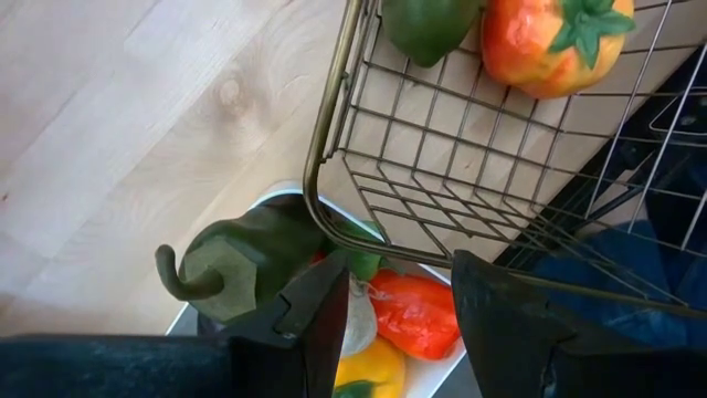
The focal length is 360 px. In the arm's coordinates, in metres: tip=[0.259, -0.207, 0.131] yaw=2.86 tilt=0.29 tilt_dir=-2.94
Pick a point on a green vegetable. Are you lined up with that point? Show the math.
Green vegetable: at (249, 260)
Going straight down, the gripper lands at: (346, 217)
Gap right in the picture ≈ -0.042 m
Gap up in the picture ≈ 0.000 m
Picture right, in the arm's axes = (cos(yaw), sin(yaw)) = (cos(2.86), sin(2.86)) = (-0.961, 0.278)
Picture up, in the arm's axes = (-sin(yaw), cos(yaw)) = (-0.278, -0.961)
Move = gap right × picture right + gap up × picture up = -0.042 × (-0.961, 0.278) + 0.000 × (-0.278, -0.961) = (0.040, -0.012) m
Goal = tip + move = (0.259, -0.207) + (0.040, -0.012) = (0.299, -0.219) m
Length of the move = √(0.040² + (-0.012)²) = 0.042 m
Lined up (within 0.02 m)? 0.042 ≥ 0.02, so no
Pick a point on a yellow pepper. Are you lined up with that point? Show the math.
Yellow pepper: at (370, 370)
Going straight down, the gripper lands at: (346, 217)
Gap right in the picture ≈ 0.013 m
Gap up in the picture ≈ -0.088 m
Picture right, in the arm's axes = (cos(yaw), sin(yaw)) = (cos(2.86), sin(2.86)) = (-0.961, 0.278)
Picture up, in the arm's axes = (-sin(yaw), cos(yaw)) = (-0.278, -0.961)
Move = gap right × picture right + gap up × picture up = 0.013 × (-0.961, 0.278) + (-0.088) × (-0.278, -0.961) = (0.012, 0.088) m
Goal = tip + move = (0.259, -0.207) + (0.012, 0.088) = (0.271, -0.119) m
Length of the move = √(0.012² + 0.088²) = 0.089 m
Lined up (within 0.02 m)? 0.089 ≥ 0.02, so no
